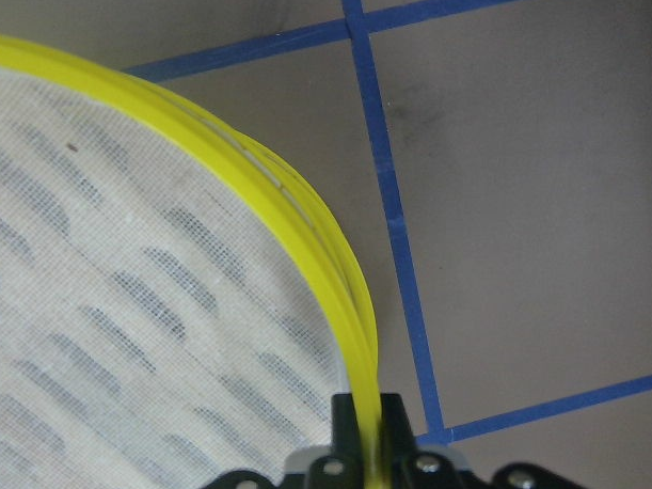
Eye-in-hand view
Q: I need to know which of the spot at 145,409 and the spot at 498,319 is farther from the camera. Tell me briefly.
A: The spot at 498,319.
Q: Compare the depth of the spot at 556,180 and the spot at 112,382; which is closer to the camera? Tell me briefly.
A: The nearer one is the spot at 112,382.
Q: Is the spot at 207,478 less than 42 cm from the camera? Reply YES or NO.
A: YES
